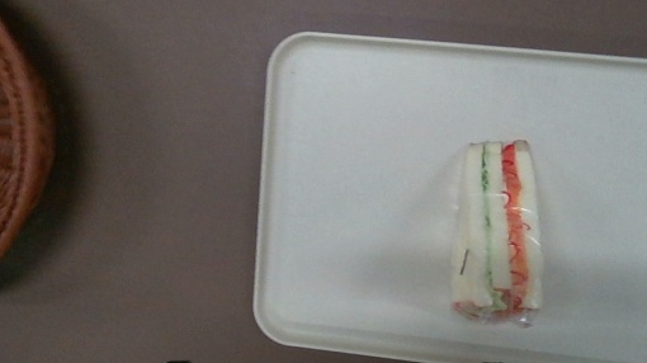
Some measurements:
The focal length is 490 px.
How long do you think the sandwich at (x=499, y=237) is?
~14.1 cm
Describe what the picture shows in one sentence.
A wrapped sandwich with green and orange-red fillings sits on a pale tray on a brownish-grey surface, with part of a reddish-brown woven basket at the left edge.
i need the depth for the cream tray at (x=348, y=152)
~40.8 cm
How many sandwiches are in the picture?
There is one sandwich.
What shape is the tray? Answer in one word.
Rectangular
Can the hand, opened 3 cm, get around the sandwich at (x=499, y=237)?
Nope
